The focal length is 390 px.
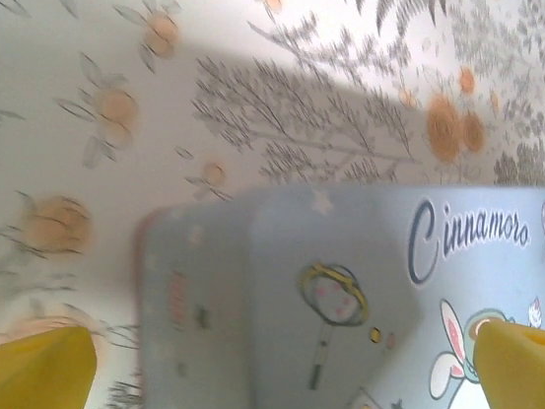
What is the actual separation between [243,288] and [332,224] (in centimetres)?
2.4

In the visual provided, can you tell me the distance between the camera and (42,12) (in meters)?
0.12

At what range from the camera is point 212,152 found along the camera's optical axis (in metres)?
0.15

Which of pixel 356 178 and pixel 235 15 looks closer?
pixel 235 15

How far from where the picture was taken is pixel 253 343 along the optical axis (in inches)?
2.81

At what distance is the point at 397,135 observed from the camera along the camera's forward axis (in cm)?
22.7

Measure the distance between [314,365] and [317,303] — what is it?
13 mm

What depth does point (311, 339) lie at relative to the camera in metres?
0.08

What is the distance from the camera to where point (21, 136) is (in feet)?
0.38

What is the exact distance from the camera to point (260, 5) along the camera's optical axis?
171 millimetres

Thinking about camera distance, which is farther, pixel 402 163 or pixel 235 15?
pixel 402 163

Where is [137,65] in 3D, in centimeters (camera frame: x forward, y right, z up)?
(13.7, -4.8, 5.0)

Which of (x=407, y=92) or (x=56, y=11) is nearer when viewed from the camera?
(x=56, y=11)

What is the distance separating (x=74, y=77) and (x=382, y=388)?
0.423 ft

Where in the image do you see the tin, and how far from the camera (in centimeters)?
(351, 310), 8.6 centimeters

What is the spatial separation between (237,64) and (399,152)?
116 mm

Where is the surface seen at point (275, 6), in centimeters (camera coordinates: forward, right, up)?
(17.6, 0.1, 9.2)

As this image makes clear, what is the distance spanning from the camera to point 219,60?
0.16 metres
